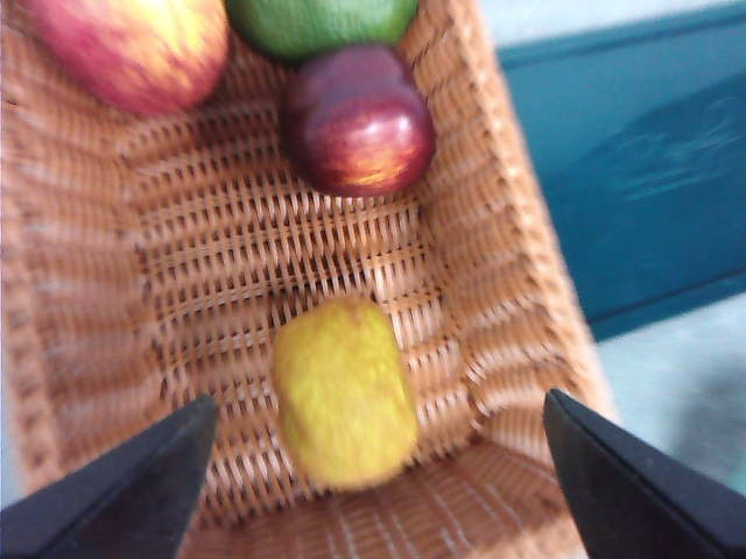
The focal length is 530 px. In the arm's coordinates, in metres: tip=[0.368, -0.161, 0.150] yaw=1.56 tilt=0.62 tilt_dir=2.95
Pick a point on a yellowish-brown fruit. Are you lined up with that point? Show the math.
Yellowish-brown fruit: at (344, 395)
Where the gripper would land if lowered straight down: (361, 411)
Error right in the picture ≈ -0.006 m
Error up in the picture ≈ 0.006 m
Picture right, in the arm's axes = (cos(yaw), sin(yaw)) = (cos(1.56), sin(1.56)) = (0.011, 1.000)
Picture up, in the arm's axes = (-sin(yaw), cos(yaw)) = (-1.000, 0.011)
Move = error right × picture right + error up × picture up = -0.006 × (0.011, 1.000) + 0.006 × (-1.000, 0.011) = (-0.006, -0.006) m
Goal = tip + move = (0.368, -0.161) + (-0.006, -0.006) = (0.362, -0.167) m
Distance to move = √((-0.006)² + (-0.006)²) = 0.008 m
Lined up (within 0.02 m)? 0.008 < 0.02, so yes
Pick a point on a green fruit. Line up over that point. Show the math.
Green fruit: at (321, 21)
Where the gripper would land if lowered straight down: (361, 411)
Error right in the picture ≈ -0.018 m
Error up in the picture ≈ 0.157 m
Picture right, in the arm's axes = (cos(yaw), sin(yaw)) = (cos(1.56), sin(1.56)) = (0.011, 1.000)
Picture up, in the arm's axes = (-sin(yaw), cos(yaw)) = (-1.000, 0.011)
Move = error right × picture right + error up × picture up = -0.018 × (0.011, 1.000) + 0.157 × (-1.000, 0.011) = (-0.157, -0.016) m
Goal = tip + move = (0.368, -0.161) + (-0.157, -0.016) = (0.211, -0.177) m
Distance to move = √((-0.157)² + (-0.016)²) = 0.158 m
Already lined up (within 0.02 m)? 0.158 ≥ 0.02, so no
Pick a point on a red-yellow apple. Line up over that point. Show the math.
Red-yellow apple: at (129, 48)
Where the gripper would land if lowered straight down: (361, 411)
Error right in the picture ≈ -0.086 m
Error up in the picture ≈ 0.129 m
Picture right, in the arm's axes = (cos(yaw), sin(yaw)) = (cos(1.56), sin(1.56)) = (0.011, 1.000)
Picture up, in the arm's axes = (-sin(yaw), cos(yaw)) = (-1.000, 0.011)
Move = error right × picture right + error up × picture up = -0.086 × (0.011, 1.000) + 0.129 × (-1.000, 0.011) = (-0.130, -0.085) m
Goal = tip + move = (0.368, -0.161) + (-0.130, -0.085) = (0.238, -0.246) m
Distance to move = √((-0.130)² + (-0.085)²) = 0.155 m
Already lined up (within 0.02 m)? 0.155 ≥ 0.02, so no
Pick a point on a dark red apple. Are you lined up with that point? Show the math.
Dark red apple: at (359, 120)
Where the gripper would land if lowered straight down: (361, 411)
Error right in the picture ≈ -0.002 m
Error up in the picture ≈ 0.108 m
Picture right, in the arm's axes = (cos(yaw), sin(yaw)) = (cos(1.56), sin(1.56)) = (0.011, 1.000)
Picture up, in the arm's axes = (-sin(yaw), cos(yaw)) = (-1.000, 0.011)
Move = error right × picture right + error up × picture up = -0.002 × (0.011, 1.000) + 0.108 × (-1.000, 0.011) = (-0.108, -0.001) m
Goal = tip + move = (0.368, -0.161) + (-0.108, -0.001) = (0.260, -0.162) m
Distance to move = √((-0.108)² + (-0.001)²) = 0.108 m
Lined up (within 0.02 m)? 0.108 ≥ 0.02, so no
